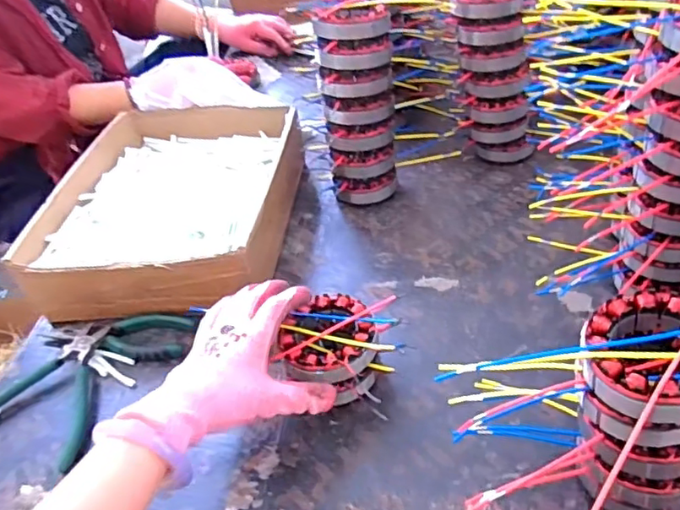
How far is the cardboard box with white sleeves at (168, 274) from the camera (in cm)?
69.3
